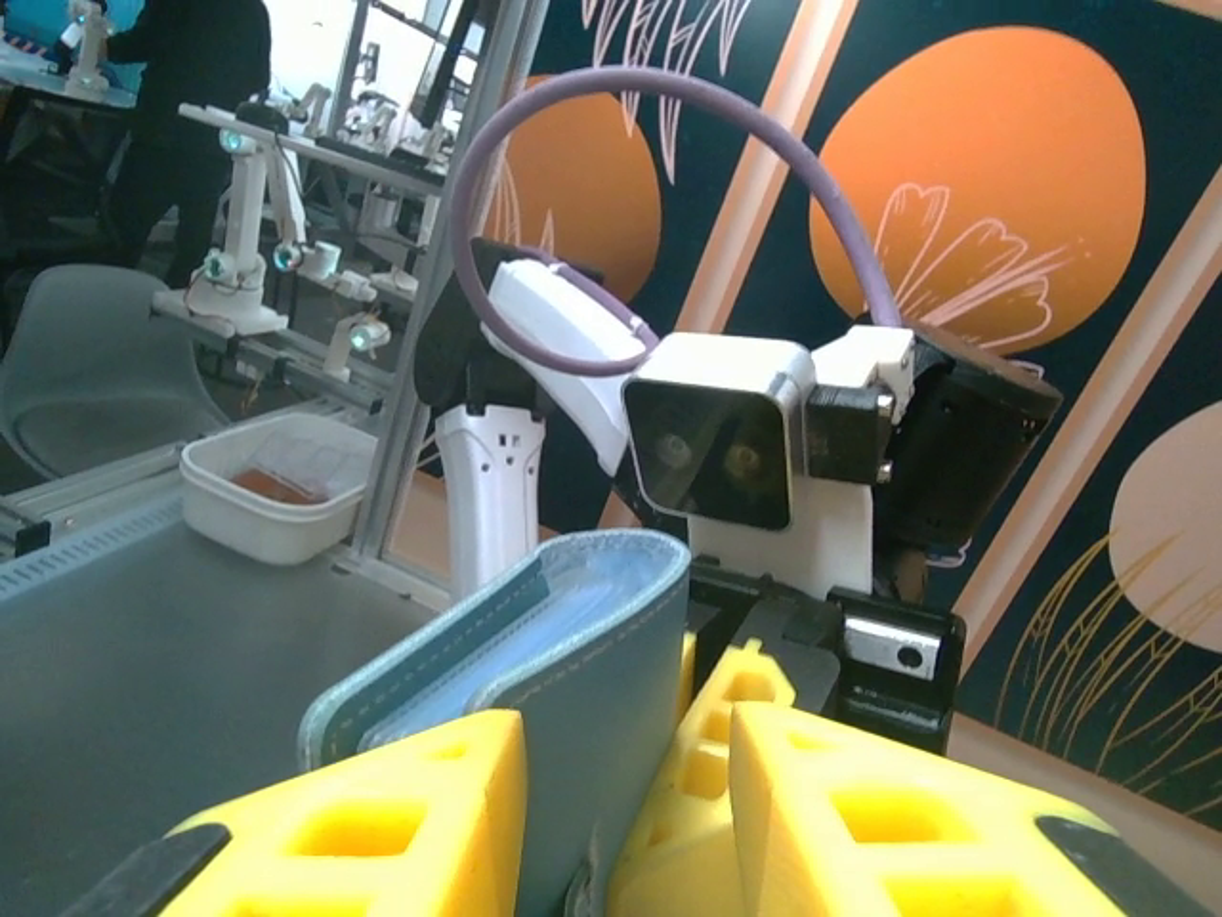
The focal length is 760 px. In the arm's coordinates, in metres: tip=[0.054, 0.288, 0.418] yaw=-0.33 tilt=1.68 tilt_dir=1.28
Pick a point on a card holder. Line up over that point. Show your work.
Card holder: pixel (575, 650)
Going straight down, the gripper lands at: (554, 894)
Offset right in the image ~ -0.009 m, after correcting for the viewing angle (in raw pixels, the point is right of the landing spot)
Offset up in the image ~ 0.011 m
Image right, in the arm's axes = (cos(yaw), sin(yaw)) = (cos(-0.33), sin(-0.33)) = (0.946, -0.324)
Image up, in the arm's axes = (-sin(yaw), cos(yaw)) = (0.324, 0.946)
Move = offset right * image right + offset up * image up = -0.009 * (0.946, -0.324) + 0.011 * (0.324, 0.946) = (-0.005, 0.013) m
Goal = tip + move = (0.054, 0.288) + (-0.005, 0.013) = (0.049, 0.301) m
Distance to move = sqrt((-0.005)**2 + 0.013**2) = 0.014 m
Already lined up (within 0.02 m)? 0.014 < 0.02, so yes
